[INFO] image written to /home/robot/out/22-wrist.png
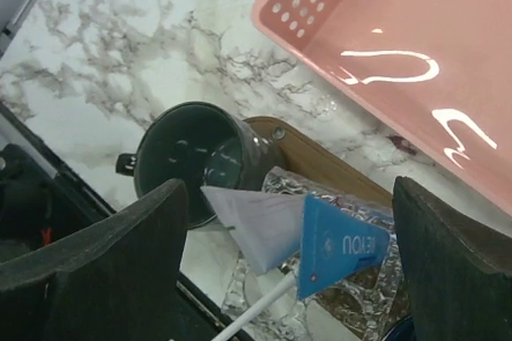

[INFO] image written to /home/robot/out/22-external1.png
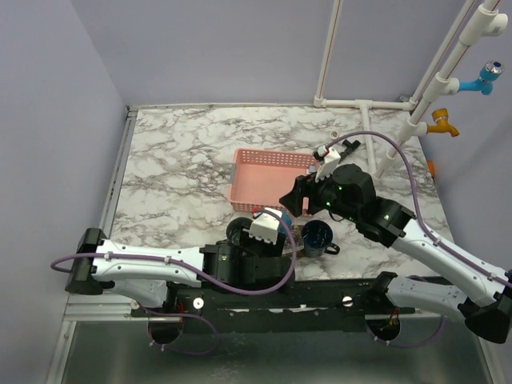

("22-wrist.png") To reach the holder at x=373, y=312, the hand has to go right.
